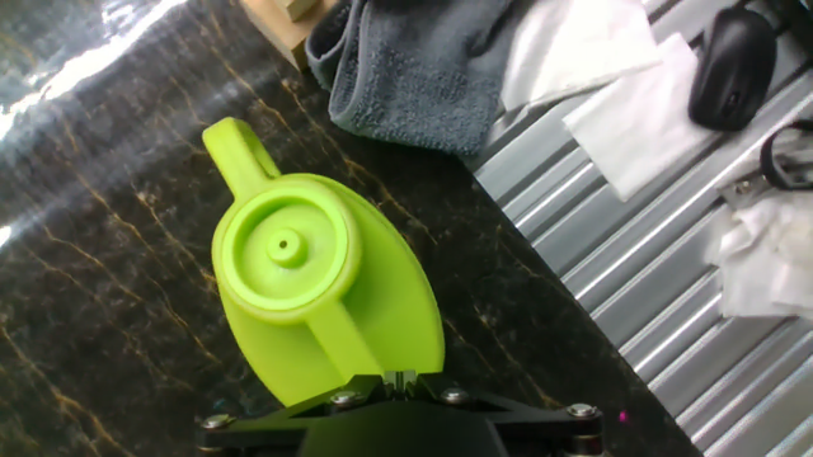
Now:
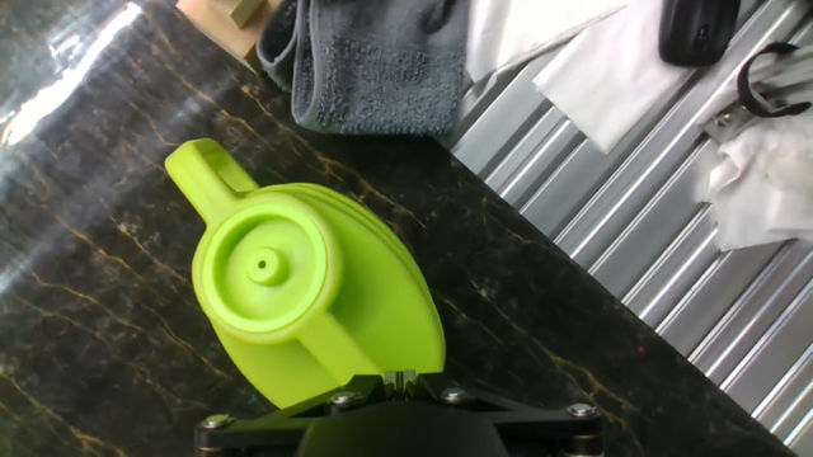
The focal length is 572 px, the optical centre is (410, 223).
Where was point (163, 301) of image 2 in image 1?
[167, 275]
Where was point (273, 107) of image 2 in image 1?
[309, 104]
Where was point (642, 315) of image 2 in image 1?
[636, 368]
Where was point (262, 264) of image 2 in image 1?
[283, 244]
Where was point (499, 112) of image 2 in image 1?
[526, 144]
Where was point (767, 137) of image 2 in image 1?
[782, 210]
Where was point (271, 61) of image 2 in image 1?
[317, 57]
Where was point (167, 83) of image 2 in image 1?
[210, 64]
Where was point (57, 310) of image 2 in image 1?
[61, 266]
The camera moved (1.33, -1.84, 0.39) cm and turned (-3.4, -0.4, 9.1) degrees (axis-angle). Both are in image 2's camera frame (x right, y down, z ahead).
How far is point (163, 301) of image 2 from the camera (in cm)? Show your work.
Match in image 1: (167, 275)
Lens distortion: small
With the camera's turn undone = (167, 275) rotated by (3.4, 0.4, -9.1) degrees = (182, 278)
Shift in y = 278 - 301 = -23 px
Pixels from centre = 278 - 223 = 55 px
Depth = (focal length * move down - pixels from centre * move ahead) / shift = (572 * (-1.84) - 55 * 0.39) / (-23) = (-1052.48 - 21.45) / (-23) = -1073.93 / (-23) = 46.7 cm
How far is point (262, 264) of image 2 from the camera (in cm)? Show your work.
Match in image 1: (283, 244)
Lens distortion: small
With the camera's turn undone = (283, 244) rotated by (3.4, 0.4, -9.1) degrees = (290, 230)
Shift in y = 230 - 264 = -34 px
Pixels from centre = 230 - 223 = 7 px
Depth = (focal length * move down - pixels from centre * move ahead) / shift = (572 * (-1.84) - 7 * 0.39) / (-34) = (-1052.48 - 2.73) / (-34) = -1055.21 / (-34) = 31.0 cm
